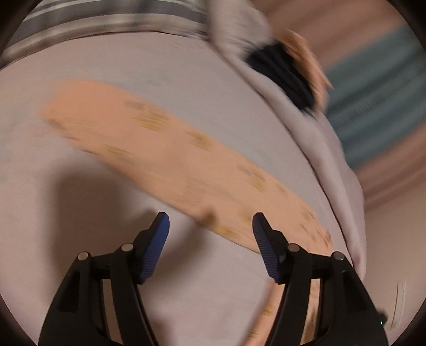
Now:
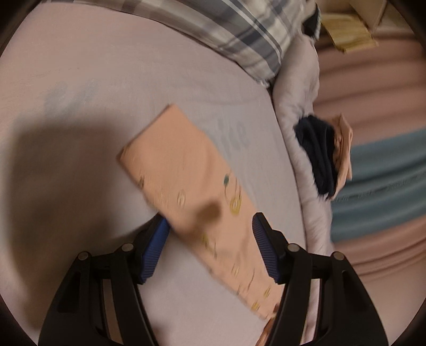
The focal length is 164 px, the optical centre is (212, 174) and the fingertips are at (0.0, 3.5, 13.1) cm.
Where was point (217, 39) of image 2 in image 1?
[117, 23]
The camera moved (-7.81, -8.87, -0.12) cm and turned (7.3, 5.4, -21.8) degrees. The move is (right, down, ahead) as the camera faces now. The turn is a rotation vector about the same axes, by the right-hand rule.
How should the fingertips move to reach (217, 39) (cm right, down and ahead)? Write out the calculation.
In image 1: (117, 23)
Lens distortion: too large to triangulate
Depth ≈ 18.1 cm
Right of the camera ≈ 0.6 cm
Down from the camera ≈ -20.0 cm
Offset = (right, down, depth) − fingertips = (0.6, -20.0, 18.1) − (0.0, 3.5, 13.1) = (0.6, -23.5, 5.0) cm
Is that point where the fingertips would close? no
